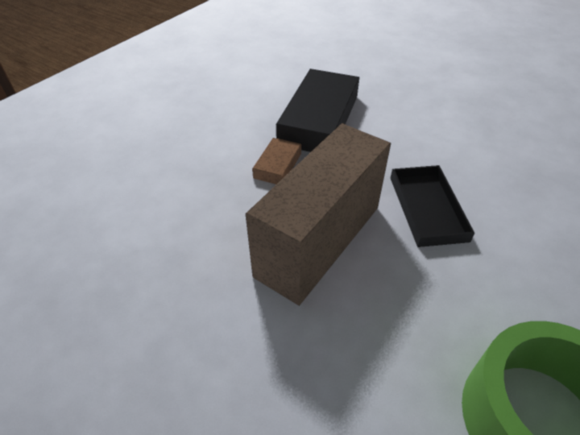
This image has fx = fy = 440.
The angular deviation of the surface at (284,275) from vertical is 0°.
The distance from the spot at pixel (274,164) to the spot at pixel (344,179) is 13 centimeters.
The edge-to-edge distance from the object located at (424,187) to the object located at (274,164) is 10 centimeters.
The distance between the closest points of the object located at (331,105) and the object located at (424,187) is 7 centimeters.
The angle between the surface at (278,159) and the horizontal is 0°.
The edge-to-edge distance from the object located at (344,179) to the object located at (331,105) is 5 centimeters.
